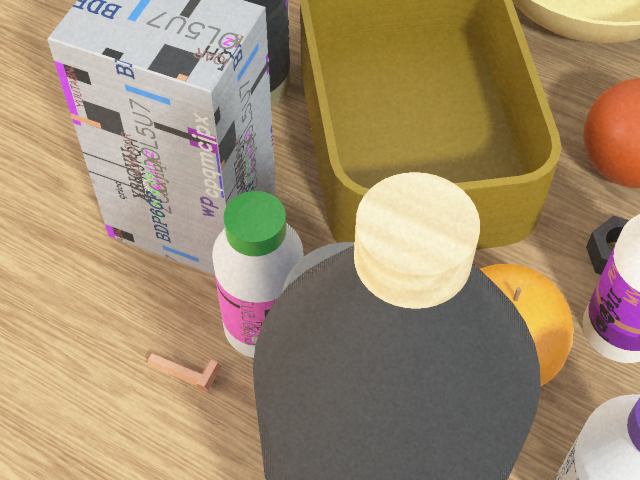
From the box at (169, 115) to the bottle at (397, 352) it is 10.0 in.
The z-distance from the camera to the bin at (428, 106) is 26.3 in.
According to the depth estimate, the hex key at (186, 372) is 22.0 in from the camera.
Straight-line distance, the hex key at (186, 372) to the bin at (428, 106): 9.5 in.
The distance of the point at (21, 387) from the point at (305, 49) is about 10.4 in.
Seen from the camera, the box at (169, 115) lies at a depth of 19.0 in.
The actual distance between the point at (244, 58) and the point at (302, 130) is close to 7.1 in.
